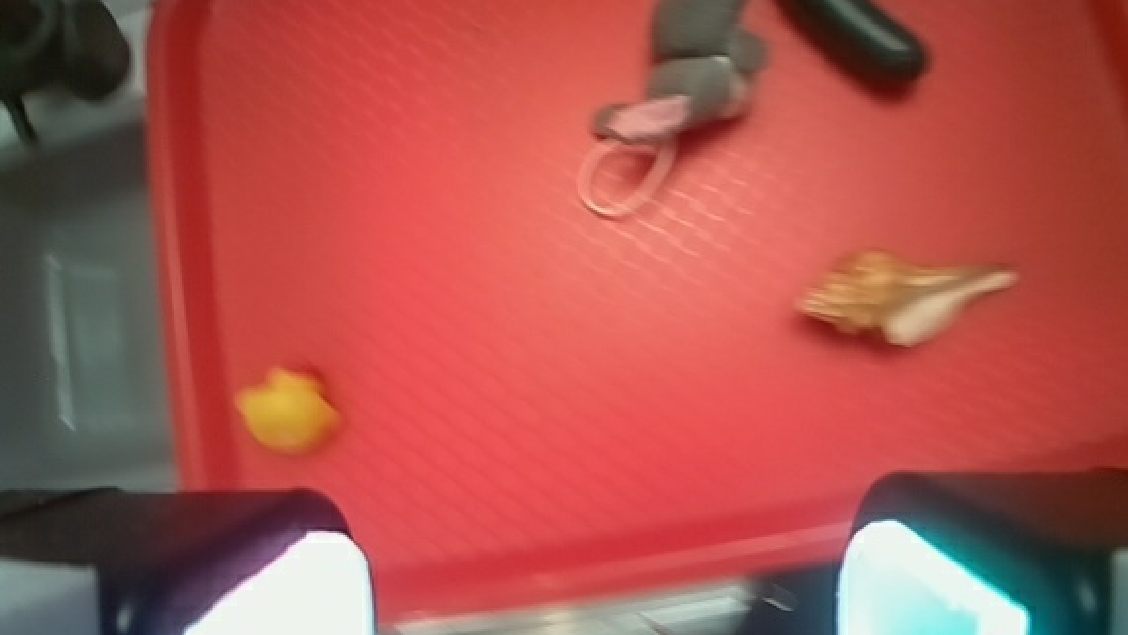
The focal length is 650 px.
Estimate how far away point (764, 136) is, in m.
0.266
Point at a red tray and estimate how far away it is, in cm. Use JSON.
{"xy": [594, 408], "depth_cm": 26.1}
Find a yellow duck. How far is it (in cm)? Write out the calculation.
Pixel: (288, 418)
Endpoints: (268, 377), (309, 449)
Size in the image = sqrt((309 - 268)**2 + (449 - 377)**2) = 83 px
Actual size ~ 3.5 cm
Depth = focal length * actual size / size in the image = 650 * 3.5 / 83 = 27.4 cm
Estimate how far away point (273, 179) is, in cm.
28.6
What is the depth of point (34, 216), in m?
0.308
